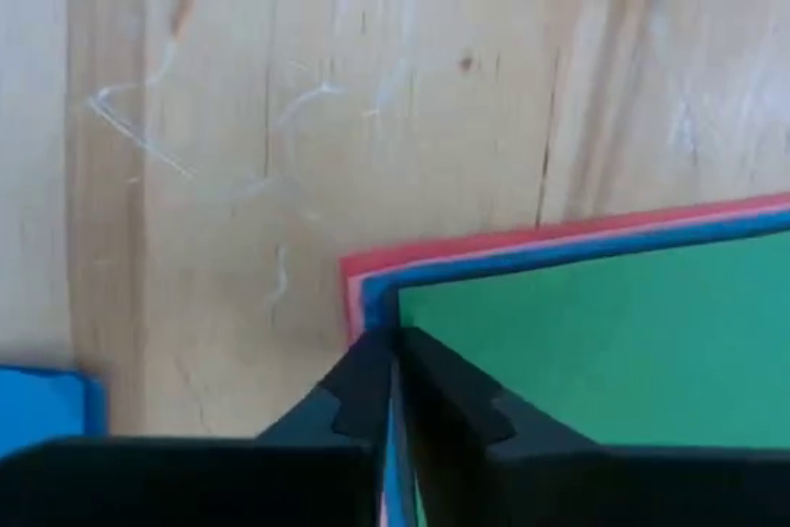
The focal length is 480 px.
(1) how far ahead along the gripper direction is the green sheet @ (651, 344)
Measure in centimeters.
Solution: 0.9cm
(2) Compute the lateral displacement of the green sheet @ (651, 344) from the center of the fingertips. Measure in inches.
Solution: 2.6in to the right
